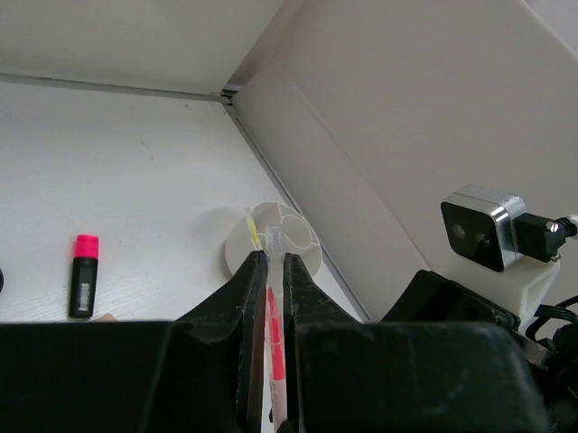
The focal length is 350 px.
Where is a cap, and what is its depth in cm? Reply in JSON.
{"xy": [87, 243], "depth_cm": 43.9}
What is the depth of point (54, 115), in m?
0.530
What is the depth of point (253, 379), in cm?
8.2
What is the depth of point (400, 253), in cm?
75.5
